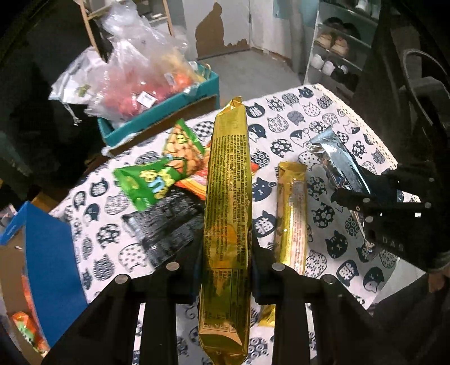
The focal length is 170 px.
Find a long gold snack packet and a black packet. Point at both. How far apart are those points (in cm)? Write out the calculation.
Long gold snack packet: at (224, 312), depth ≈ 8.2 cm
Black packet: at (164, 227), depth ≈ 18.8 cm
Gap in the image plane ≈ 7.4 cm
Depth gap = 18.8 - 8.2 = 10.6 cm
Total distance = √(gap in the image plane² + depth gap²) = √(7.4² + 10.6²) = 12.9 cm
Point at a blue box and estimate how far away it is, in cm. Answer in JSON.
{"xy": [208, 88], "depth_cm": 41.6}
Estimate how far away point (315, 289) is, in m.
0.061
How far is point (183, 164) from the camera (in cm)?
21.1
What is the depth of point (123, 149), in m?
0.383
